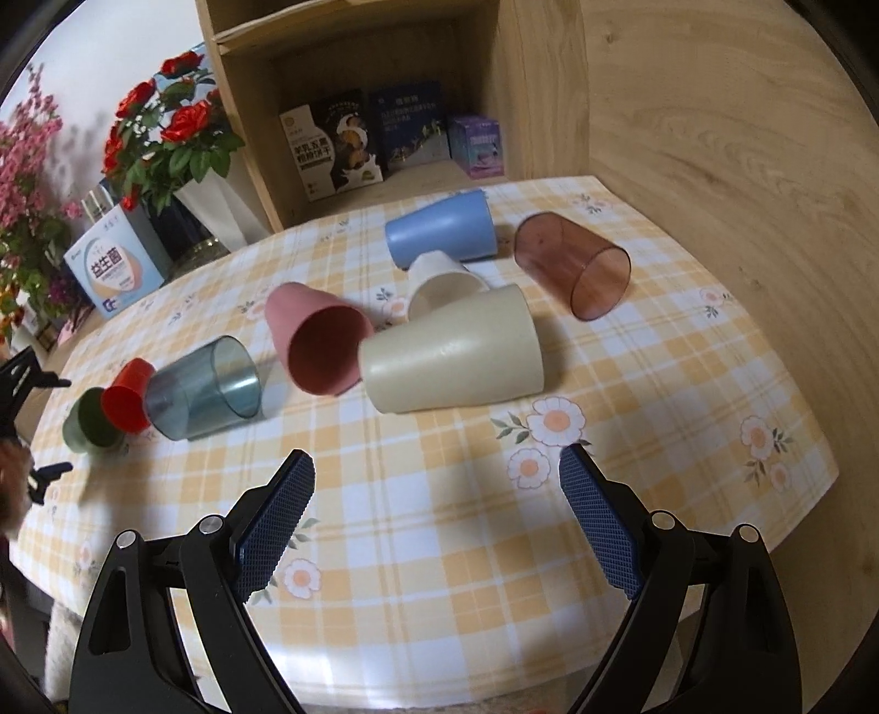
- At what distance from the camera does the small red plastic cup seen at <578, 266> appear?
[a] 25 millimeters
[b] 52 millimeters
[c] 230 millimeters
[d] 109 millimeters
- [c] 230 millimeters
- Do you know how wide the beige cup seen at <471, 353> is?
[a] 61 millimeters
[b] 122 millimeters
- [a] 61 millimeters
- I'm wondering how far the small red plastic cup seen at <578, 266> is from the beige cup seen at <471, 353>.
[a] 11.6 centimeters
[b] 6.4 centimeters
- [a] 11.6 centimeters
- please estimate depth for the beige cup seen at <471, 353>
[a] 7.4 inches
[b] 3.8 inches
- [a] 7.4 inches
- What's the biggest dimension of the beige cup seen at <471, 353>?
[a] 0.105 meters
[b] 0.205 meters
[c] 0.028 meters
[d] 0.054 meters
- [a] 0.105 meters
